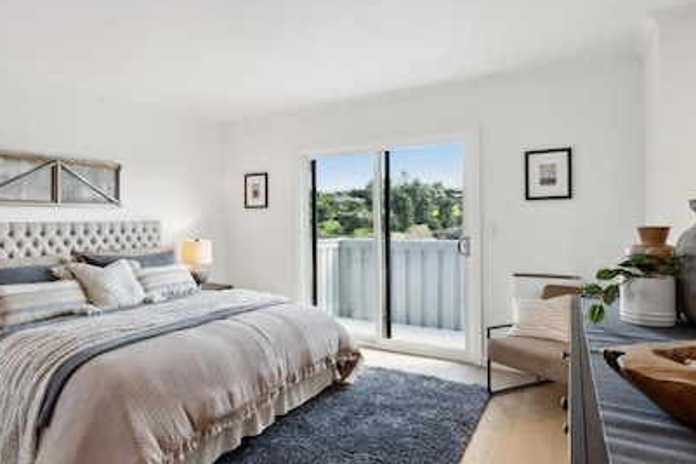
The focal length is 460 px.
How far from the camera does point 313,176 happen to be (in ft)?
16.2

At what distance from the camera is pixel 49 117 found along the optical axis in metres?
3.44

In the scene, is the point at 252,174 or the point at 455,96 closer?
the point at 455,96

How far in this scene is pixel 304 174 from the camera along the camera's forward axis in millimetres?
4890

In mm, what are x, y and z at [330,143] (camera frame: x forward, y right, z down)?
(4692, -205, -903)

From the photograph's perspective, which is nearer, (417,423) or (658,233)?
(658,233)

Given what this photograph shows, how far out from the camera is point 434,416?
9.94 feet

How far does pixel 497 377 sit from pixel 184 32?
134 inches

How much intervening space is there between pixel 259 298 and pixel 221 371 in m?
1.23

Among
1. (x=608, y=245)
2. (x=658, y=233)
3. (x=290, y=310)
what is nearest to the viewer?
(x=658, y=233)

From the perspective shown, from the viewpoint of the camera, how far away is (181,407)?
1.98 metres

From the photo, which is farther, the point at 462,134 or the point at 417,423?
the point at 462,134

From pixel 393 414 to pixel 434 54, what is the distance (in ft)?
8.15

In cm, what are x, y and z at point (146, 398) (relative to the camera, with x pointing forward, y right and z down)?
(186, -86, 70)

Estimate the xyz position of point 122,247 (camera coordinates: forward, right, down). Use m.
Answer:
(3.95, -2.06, 0.14)

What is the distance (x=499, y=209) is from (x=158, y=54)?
2950 millimetres

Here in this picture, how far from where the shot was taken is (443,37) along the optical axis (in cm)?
311

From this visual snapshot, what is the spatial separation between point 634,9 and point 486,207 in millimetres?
1690

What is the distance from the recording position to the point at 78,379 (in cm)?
182

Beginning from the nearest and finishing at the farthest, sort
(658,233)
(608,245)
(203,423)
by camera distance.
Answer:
(658,233), (203,423), (608,245)

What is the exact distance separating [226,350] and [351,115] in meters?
2.95

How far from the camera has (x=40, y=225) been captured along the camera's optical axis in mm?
3348

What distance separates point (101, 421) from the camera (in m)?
1.74
